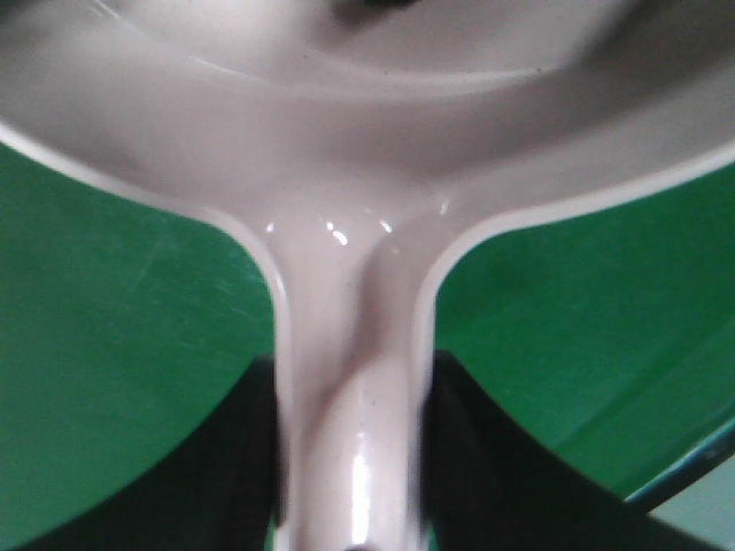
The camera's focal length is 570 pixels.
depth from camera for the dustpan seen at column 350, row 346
Close to 4.1 inches.
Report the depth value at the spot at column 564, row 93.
About 5.1 inches from the camera.
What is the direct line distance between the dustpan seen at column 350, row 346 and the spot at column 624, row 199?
About 2.6 inches.
